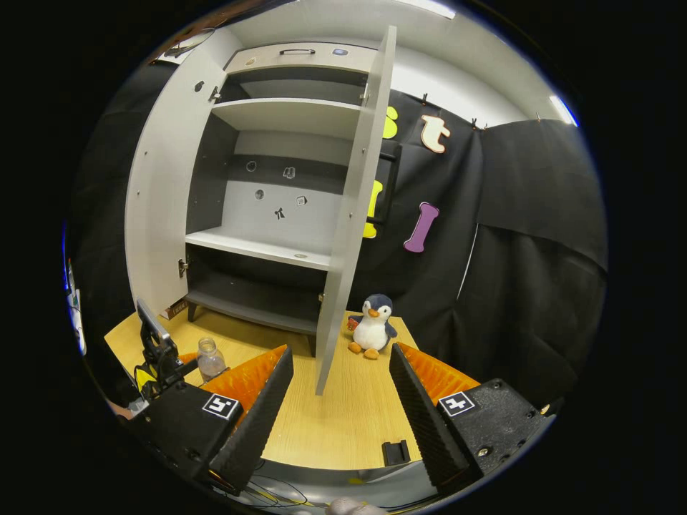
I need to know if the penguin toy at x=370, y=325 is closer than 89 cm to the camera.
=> Yes
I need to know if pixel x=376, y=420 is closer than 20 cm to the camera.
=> No
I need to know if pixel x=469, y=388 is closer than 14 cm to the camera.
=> Yes
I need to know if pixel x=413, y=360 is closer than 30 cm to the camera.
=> Yes
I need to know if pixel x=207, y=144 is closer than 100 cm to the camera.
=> Yes
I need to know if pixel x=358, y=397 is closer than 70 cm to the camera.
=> Yes
